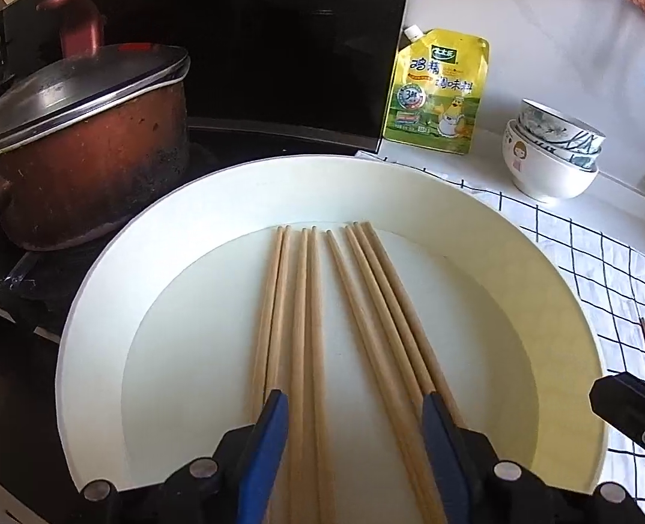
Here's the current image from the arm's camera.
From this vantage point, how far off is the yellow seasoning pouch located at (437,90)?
17.6 inches
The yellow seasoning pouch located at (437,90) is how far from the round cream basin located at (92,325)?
18.6 inches
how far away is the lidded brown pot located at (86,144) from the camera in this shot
6.9 inches
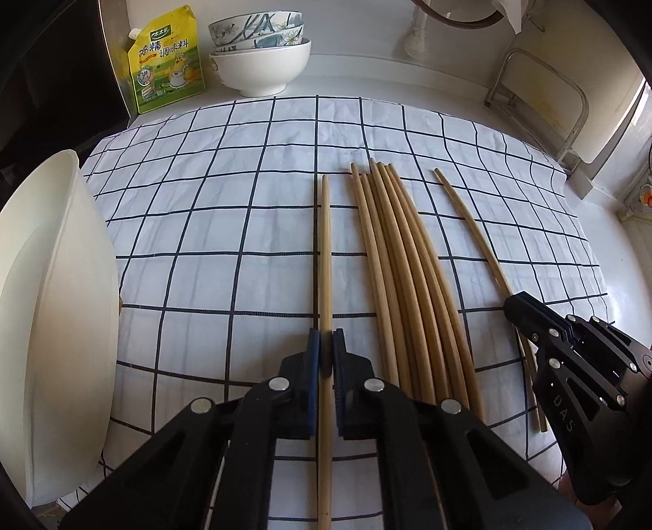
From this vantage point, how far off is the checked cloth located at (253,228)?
6.3 inches
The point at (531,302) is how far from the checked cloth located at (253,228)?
7.6 inches
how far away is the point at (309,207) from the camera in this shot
6.7 inches
